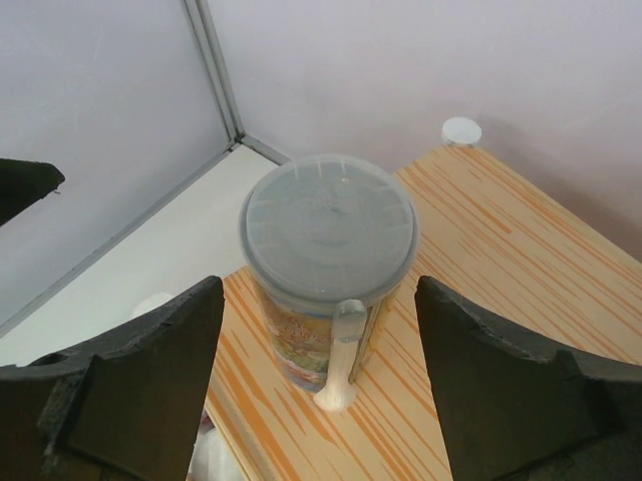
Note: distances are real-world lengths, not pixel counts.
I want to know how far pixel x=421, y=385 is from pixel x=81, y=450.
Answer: about 217 mm
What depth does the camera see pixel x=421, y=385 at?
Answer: about 246 mm
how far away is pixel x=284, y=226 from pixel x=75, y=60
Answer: about 590 mm
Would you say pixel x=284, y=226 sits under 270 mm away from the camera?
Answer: yes
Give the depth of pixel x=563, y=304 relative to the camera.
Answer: about 271 mm
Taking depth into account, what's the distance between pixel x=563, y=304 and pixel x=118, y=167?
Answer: about 703 mm
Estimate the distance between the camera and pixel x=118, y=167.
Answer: about 695 mm
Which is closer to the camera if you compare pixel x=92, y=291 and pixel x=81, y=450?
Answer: pixel x=81, y=450
